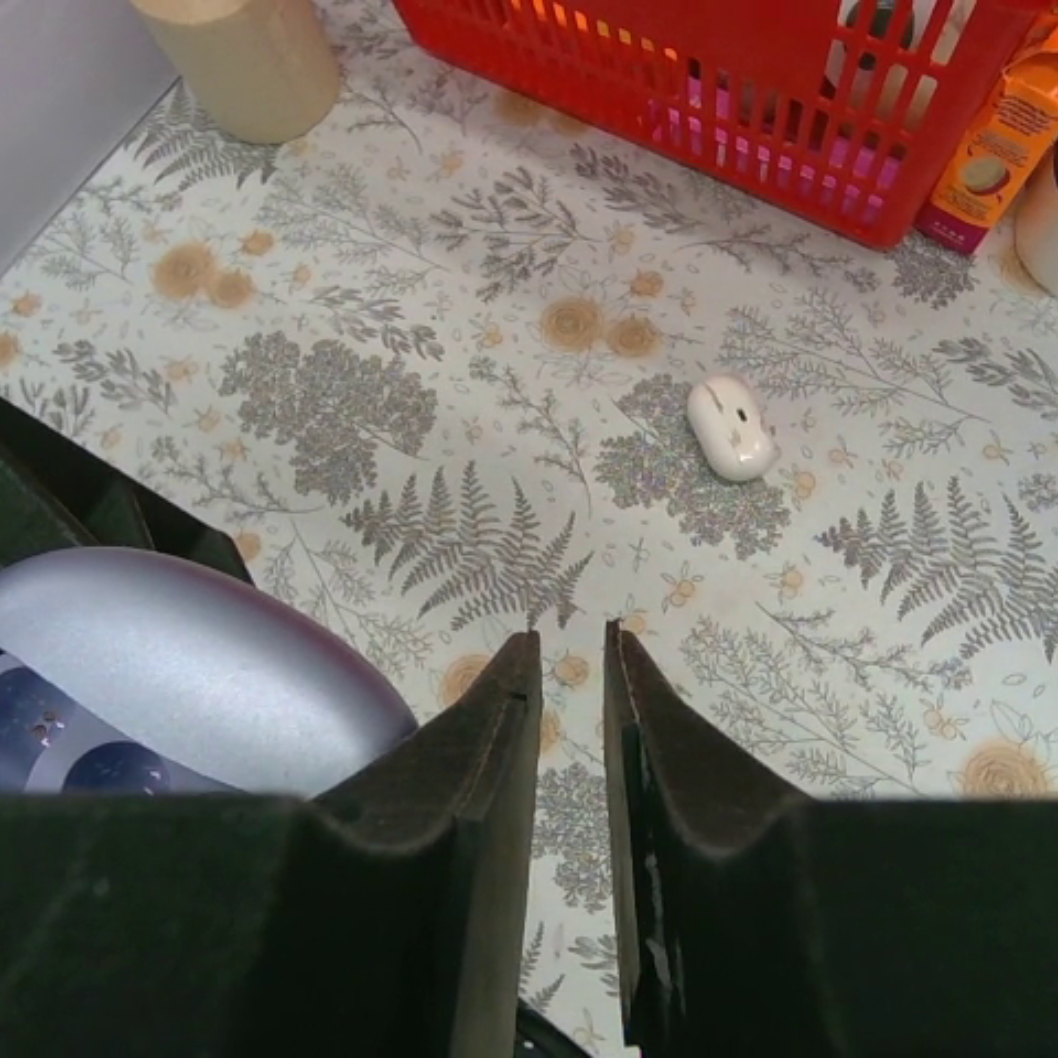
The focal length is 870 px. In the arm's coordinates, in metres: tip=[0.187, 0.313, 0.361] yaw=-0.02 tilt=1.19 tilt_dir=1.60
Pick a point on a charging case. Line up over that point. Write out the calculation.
Charging case: at (148, 673)
Where the gripper would land: (661, 764)
Offset right in the image: about -0.037 m
Offset up in the image: about -0.013 m, ignoring height (the point only appears above the landing spot because of the viewpoint)
Image right, in the arm's axes = (cos(yaw), sin(yaw)) = (cos(-0.02), sin(-0.02)) = (1.000, -0.020)
Image up, in the arm's axes = (-sin(yaw), cos(yaw)) = (0.020, 1.000)
Move = offset right * image right + offset up * image up = -0.037 * (1.000, -0.020) + (-0.013) * (0.020, 1.000) = (-0.037, -0.012) m
Goal = tip + move = (0.187, 0.313) + (-0.037, -0.012) = (0.150, 0.301) m
Length of the move = sqrt((-0.037)^2 + (-0.012)^2) = 0.039 m
Lined up to begin with (within 0.02 m)? 0.039 >= 0.02, so no
